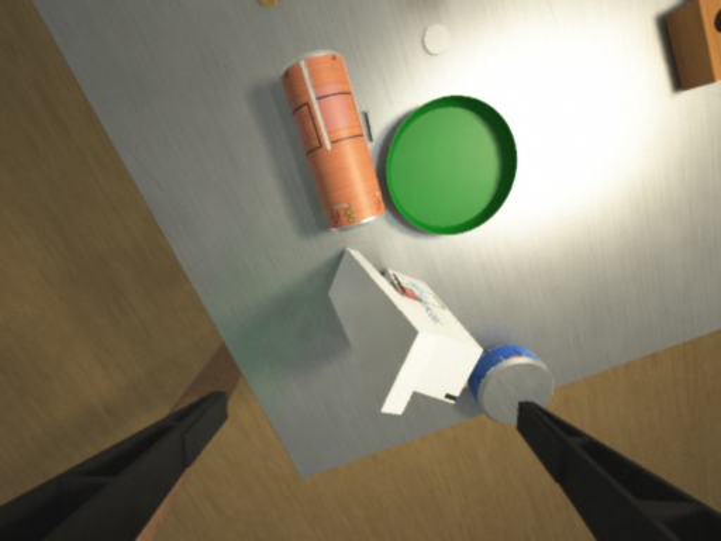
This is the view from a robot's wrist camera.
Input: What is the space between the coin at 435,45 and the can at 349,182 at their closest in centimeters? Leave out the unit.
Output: 7.8
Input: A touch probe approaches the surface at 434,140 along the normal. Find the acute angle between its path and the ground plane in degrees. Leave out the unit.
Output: 90
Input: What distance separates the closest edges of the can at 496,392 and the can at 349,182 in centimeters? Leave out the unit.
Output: 19.9
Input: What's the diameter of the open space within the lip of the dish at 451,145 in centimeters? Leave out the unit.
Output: 12.0
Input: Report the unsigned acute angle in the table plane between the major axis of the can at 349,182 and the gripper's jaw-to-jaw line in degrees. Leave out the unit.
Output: 73
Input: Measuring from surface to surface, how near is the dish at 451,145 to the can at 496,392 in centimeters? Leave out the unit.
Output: 14.3
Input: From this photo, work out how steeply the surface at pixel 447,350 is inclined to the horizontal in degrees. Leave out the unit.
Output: 0
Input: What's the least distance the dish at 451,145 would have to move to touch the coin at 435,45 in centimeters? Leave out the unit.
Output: 4.0
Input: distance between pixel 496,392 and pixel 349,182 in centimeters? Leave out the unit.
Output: 26.7
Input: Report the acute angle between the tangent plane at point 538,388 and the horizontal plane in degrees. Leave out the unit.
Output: 0
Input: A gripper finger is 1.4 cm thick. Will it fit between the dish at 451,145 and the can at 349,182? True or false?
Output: false
